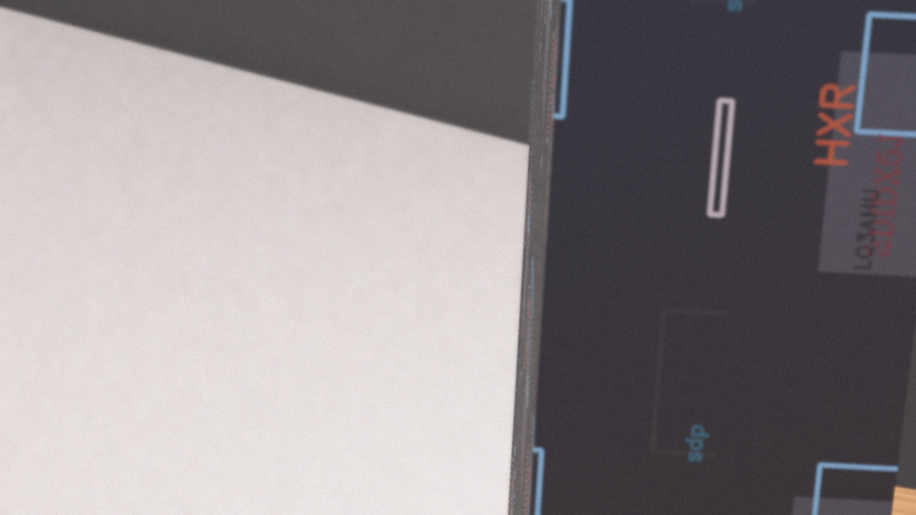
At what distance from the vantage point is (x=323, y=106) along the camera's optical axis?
3791mm

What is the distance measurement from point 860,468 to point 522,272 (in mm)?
185

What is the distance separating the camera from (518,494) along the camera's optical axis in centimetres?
44.2

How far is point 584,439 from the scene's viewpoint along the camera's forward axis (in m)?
0.35

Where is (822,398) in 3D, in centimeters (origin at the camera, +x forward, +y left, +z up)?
(34.3, -5.3, -2.0)

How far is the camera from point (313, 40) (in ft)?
12.63

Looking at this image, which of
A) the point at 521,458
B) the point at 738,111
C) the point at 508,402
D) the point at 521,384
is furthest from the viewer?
the point at 508,402

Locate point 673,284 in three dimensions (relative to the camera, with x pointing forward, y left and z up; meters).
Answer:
(0.337, -0.031, -0.004)

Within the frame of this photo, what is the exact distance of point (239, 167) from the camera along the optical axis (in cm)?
349.4

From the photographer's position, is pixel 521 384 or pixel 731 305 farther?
pixel 521 384

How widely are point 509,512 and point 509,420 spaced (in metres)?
2.17

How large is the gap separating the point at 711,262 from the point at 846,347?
24 mm

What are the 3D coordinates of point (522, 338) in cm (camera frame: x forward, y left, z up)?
(48.1, -1.3, -1.6)

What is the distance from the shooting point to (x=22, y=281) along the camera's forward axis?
119.65 inches

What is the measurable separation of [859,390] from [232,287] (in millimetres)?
2730

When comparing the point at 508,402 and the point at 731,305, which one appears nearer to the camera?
the point at 731,305

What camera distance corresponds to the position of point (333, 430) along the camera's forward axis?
2.66 m

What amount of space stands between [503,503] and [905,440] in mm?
1457

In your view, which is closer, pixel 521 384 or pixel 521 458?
pixel 521 458

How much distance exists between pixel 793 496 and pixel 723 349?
26mm

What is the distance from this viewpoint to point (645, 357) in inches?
13.44

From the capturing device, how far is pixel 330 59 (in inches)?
151.07

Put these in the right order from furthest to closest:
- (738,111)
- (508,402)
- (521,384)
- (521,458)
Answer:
(508,402), (521,384), (521,458), (738,111)
